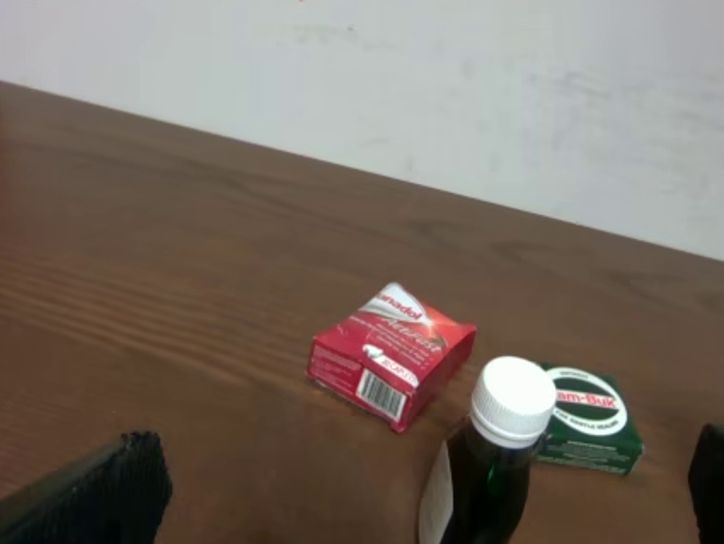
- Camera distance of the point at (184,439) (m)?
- 0.300 metres
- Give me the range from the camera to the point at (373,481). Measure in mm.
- 292 millimetres
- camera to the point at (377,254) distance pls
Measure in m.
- 0.481 metres
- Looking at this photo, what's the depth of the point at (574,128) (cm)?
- 54.6 centimetres
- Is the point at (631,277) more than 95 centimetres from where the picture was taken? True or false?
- false
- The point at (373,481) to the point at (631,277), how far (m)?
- 0.359 metres
